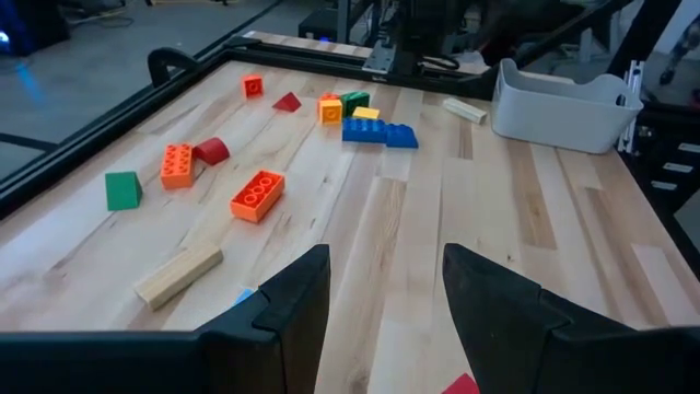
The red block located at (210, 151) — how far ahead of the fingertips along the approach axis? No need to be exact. 35 centimeters
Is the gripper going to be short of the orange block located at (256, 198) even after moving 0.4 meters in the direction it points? No
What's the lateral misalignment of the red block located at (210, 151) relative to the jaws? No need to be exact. Left 20 centimeters
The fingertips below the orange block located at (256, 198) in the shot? Yes
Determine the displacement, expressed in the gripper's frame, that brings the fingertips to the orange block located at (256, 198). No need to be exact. Left 12 centimeters, then down 7 centimeters, then forward 26 centimeters
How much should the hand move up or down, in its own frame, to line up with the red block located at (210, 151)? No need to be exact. Down 4 centimeters
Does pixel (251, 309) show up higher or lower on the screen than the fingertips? Lower
